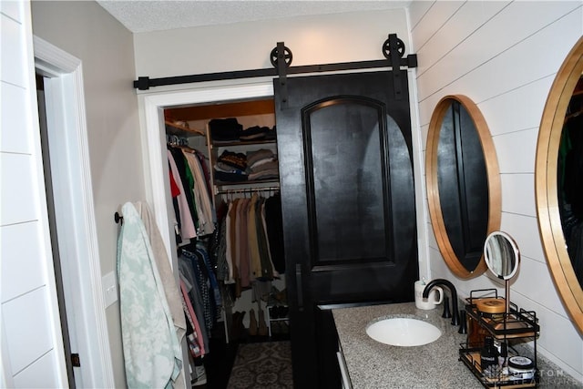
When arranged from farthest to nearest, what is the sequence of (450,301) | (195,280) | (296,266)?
(195,280) → (296,266) → (450,301)

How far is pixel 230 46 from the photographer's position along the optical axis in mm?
1991

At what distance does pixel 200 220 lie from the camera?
2.89 meters

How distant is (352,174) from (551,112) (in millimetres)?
1086

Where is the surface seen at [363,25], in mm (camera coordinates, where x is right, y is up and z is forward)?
(388, 908, 1956)

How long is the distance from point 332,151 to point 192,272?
1459 millimetres

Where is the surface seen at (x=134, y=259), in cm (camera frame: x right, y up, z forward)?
(-72, -30, 167)

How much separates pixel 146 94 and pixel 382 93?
4.23ft

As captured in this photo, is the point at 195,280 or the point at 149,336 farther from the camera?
the point at 195,280

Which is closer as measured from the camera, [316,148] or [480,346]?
[480,346]

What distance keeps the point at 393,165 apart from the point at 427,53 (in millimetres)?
569

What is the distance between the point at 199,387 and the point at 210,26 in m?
2.51

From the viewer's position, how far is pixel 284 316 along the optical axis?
353cm

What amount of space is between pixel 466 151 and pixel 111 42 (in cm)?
170

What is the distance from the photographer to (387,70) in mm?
1956

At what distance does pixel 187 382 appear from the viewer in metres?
2.14

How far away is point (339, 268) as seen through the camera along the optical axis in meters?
1.97

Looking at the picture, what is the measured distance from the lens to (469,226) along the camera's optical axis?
1440 millimetres

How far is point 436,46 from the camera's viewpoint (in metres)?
1.64

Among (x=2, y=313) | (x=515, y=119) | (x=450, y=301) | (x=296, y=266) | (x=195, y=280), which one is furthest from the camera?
(x=195, y=280)

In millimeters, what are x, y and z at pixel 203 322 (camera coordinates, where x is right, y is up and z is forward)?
(-653, -948, 2713)

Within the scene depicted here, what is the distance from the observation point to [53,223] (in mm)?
1511

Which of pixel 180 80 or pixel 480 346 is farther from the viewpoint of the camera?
pixel 180 80
